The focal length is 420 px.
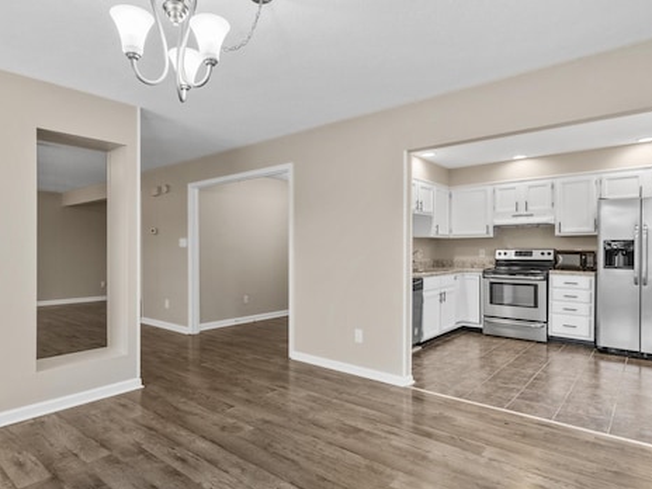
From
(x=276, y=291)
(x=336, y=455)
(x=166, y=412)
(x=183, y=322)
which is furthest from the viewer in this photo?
(x=276, y=291)

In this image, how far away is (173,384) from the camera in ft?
11.8

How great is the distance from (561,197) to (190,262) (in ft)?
16.5

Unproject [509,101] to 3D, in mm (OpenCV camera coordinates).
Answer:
(1316, -1034, 3184)

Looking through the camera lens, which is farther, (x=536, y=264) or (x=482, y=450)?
(x=536, y=264)

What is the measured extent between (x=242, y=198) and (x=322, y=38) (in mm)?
4440

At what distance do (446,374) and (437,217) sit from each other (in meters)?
2.83

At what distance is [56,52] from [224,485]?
2802 mm

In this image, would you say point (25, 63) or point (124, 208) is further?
point (124, 208)

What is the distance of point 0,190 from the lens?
9.02 ft

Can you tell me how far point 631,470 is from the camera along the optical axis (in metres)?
2.42

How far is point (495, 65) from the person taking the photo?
2.98 meters

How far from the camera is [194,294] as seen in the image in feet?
18.7

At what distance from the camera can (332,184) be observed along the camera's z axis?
14.0ft

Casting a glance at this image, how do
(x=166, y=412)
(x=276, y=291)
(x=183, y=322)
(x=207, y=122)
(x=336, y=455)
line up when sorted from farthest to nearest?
1. (x=276, y=291)
2. (x=183, y=322)
3. (x=207, y=122)
4. (x=166, y=412)
5. (x=336, y=455)

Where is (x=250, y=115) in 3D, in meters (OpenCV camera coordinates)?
(-0.72, -1.21, 3.91)

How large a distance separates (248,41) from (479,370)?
3634 mm

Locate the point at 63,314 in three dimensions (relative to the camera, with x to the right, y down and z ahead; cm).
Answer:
(-485, 128, 725)

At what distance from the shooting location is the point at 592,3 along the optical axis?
2.29 m

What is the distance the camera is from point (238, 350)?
4.84 meters

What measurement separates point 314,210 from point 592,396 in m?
2.92

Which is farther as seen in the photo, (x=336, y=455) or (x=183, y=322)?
(x=183, y=322)

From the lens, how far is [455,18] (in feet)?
7.83
